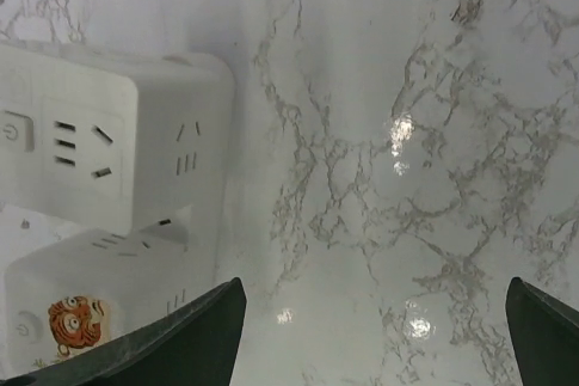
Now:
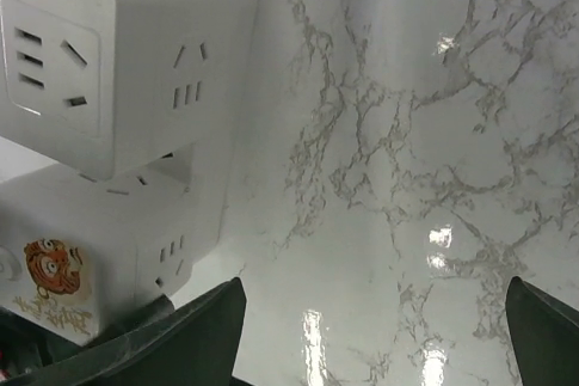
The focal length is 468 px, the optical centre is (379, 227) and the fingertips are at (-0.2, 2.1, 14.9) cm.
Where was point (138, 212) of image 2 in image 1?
[146, 269]
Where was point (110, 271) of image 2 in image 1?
[128, 319]
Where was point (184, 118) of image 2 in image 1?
[185, 183]
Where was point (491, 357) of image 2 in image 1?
[469, 361]
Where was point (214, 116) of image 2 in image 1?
[206, 182]
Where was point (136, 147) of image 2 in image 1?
[150, 206]
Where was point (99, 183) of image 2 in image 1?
[110, 249]
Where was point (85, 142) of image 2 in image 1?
[109, 205]
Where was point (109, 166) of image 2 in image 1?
[128, 223]
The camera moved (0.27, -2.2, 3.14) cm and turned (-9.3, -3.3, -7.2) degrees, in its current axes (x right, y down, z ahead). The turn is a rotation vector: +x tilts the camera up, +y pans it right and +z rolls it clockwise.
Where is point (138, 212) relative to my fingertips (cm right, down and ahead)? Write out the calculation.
Same point in image 1: (146, 269)
Lens distortion: small
Corrected for the turn = (146, 269) rotated by (9.3, 3.3, 7.2) degrees = (179, 166)
Parallax in y = 166 - 212 = -46 px
Pixels from centre = 166 - 227 = -61 px
Depth = (focal length * move down - pixels from centre * move ahead) / parallax = (468 * (-2.2) - (-61) * 3.14) / (-46) = (-1029.6 - (-191.54)) / (-46) = -838.06 / (-46) = 18.2 cm
Right of the camera = (x - centre x) * depth / focal length = (138 - 379) * 18.2 / 468 = -9.4 cm
Down from the camera = (y - centre y) * depth / focal length = (212 - 227) * 18.2 / 468 = -0.6 cm
Offset = (right, down, depth) - fingertips = (-9.4, -0.6, 18.2) - (-0.2, 2.1, 14.9) = (-9.2, -2.7, 3.3) cm
Between the fingers? no
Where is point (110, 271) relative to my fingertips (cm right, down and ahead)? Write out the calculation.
Same point in image 1: (128, 319)
Lens distortion: small
Corrected for the turn = (128, 319) rotated by (9.3, 3.3, 7.2) degrees = (160, 212)
Parallax in y = 212 - 271 = -59 px
Pixels from centre = 212 - 227 = -15 px
Depth = (focal length * move down - pixels from centre * move ahead) / parallax = (468 * (-2.2) - (-15) * 3.14) / (-59) = (-1029.6 - (-47.1)) / (-59) = -982.5 / (-59) = 16.7 cm
Right of the camera = (x - centre x) * depth / focal length = (110 - 379) * 16.7 / 468 = -9.6 cm
Down from the camera = (y - centre y) * depth / focal length = (271 - 227) * 16.7 / 468 = 1.6 cm
Offset = (right, down, depth) - fingertips = (-9.6, 1.6, 16.7) - (-0.2, 2.1, 14.9) = (-9.4, -0.5, 1.8) cm
Between the fingers? no
